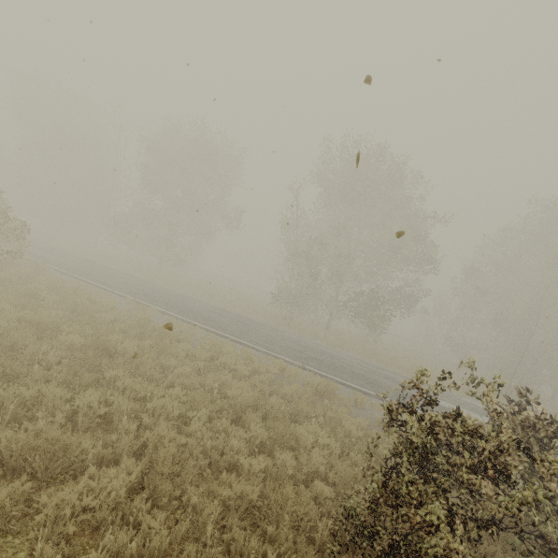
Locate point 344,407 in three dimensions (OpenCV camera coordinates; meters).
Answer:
(2.07, 4.11, 9.47)

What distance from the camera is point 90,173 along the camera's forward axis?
34.4m

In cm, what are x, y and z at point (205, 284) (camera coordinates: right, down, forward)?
(-803, 66, 3225)

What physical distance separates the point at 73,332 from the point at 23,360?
1.80 meters

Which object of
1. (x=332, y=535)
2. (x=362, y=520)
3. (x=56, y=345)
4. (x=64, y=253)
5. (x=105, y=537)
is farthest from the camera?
(x=64, y=253)

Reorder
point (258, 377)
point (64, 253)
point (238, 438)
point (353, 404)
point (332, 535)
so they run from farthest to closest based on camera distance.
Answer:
point (64, 253) → point (353, 404) → point (258, 377) → point (238, 438) → point (332, 535)

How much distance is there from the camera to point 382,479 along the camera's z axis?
3487 mm

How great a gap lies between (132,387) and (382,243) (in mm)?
22700

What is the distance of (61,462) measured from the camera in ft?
13.2

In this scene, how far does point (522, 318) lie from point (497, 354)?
338cm

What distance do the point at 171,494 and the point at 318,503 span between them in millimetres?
2606

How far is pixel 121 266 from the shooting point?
26565 millimetres

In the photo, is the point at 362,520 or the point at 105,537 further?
the point at 362,520

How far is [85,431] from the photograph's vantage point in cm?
524

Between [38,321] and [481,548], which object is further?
[38,321]

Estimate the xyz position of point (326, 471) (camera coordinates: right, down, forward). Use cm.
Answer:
(97, 395, 607)

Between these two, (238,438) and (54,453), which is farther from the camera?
(238,438)

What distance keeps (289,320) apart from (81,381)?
2068cm

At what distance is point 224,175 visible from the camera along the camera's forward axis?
33.2m

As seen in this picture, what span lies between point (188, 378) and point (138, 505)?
389cm
